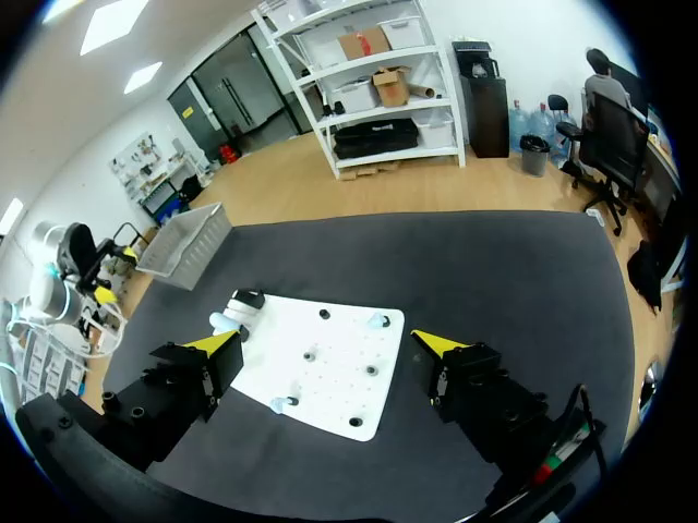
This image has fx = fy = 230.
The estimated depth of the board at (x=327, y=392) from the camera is 0.230 m.
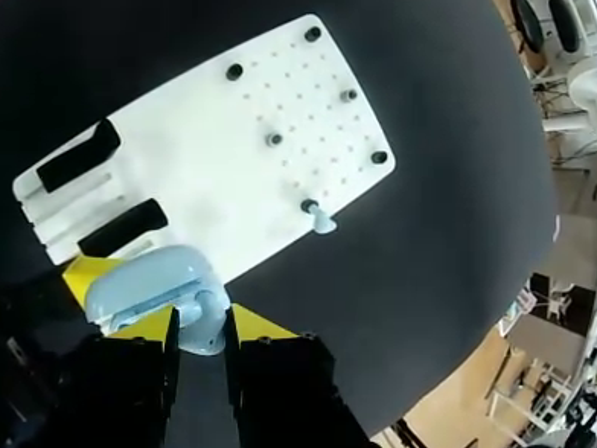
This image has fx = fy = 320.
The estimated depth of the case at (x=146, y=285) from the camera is 0.096 m.
